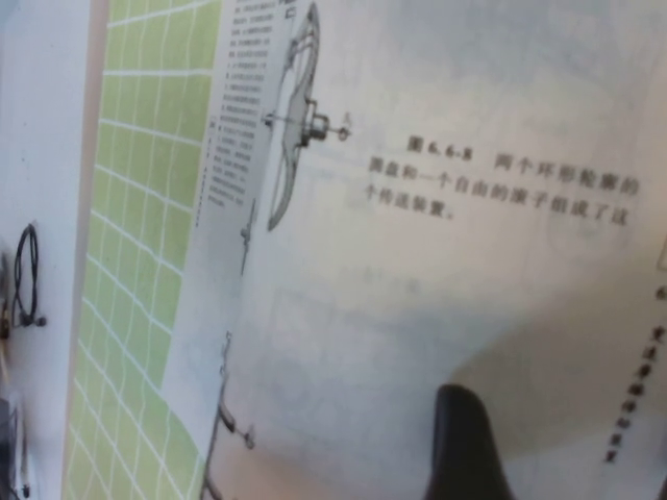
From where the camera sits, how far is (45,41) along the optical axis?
2.392 feet

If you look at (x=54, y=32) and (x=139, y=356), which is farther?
(x=54, y=32)

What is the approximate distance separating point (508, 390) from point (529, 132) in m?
0.050

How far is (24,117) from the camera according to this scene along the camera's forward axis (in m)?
0.816

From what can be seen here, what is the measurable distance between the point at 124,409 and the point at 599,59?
1.431 ft

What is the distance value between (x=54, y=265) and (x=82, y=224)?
0.358 feet

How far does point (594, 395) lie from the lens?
11.9cm

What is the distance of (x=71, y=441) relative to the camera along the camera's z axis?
60.0cm

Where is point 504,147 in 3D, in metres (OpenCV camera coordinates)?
(0.033, -0.022, 0.122)

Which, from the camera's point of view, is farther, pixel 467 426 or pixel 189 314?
pixel 189 314

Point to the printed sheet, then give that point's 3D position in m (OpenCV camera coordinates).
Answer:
(438, 260), at (0.022, -0.001, 0.130)

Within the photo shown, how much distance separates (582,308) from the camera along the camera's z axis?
0.388 ft

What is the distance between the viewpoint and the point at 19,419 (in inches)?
31.61

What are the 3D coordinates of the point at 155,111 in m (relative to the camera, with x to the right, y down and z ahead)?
(-0.120, -0.104, 0.433)

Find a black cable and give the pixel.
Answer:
(26, 276)

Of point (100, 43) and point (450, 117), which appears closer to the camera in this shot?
point (450, 117)

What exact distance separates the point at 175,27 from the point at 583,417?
36.7 centimetres

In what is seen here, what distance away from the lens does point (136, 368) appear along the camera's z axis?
0.455m

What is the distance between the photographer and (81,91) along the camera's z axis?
599 mm
